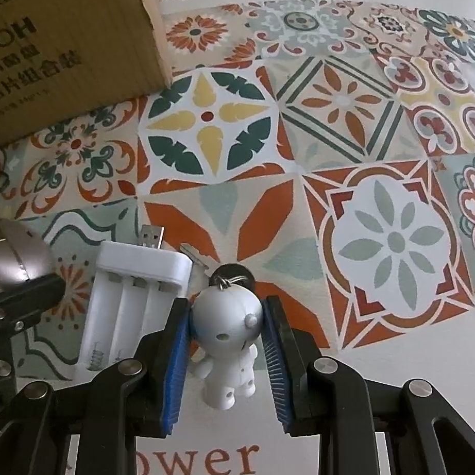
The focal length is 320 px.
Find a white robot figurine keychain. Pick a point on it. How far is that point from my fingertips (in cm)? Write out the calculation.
Where the fingertips would meet: at (227, 312), depth ≈ 12.9 cm
White robot figurine keychain: at (227, 316), depth ≈ 10.2 cm
Forward = object depth - fingertip depth = 10.2 - 12.9 = -2.7 cm
Right of the fingertips ≈ 0.0 cm
Down from the fingertips ≈ -0.7 cm
Total distance = √(forward² + right² + down²) = √((-2.7)² + 0.0² + (-0.7)²) = 2.8 cm
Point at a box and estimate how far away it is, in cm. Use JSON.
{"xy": [38, 25], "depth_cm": 12.3}
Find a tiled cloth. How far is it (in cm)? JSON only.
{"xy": [396, 167], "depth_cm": 17.1}
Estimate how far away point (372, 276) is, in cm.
15.0
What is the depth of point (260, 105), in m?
0.194
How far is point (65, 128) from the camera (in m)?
0.204
